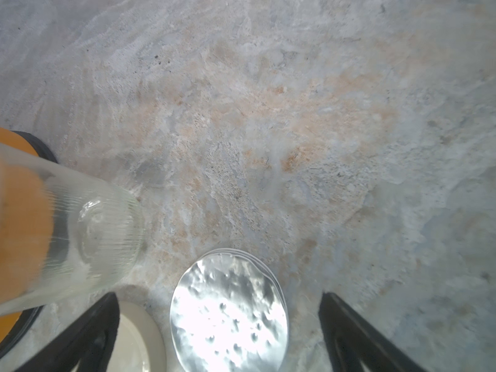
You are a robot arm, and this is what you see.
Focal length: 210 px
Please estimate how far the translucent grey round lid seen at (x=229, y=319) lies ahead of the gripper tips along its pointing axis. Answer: 27 mm from the fingertips.
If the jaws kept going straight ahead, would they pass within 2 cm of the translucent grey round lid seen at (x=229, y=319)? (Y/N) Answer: N
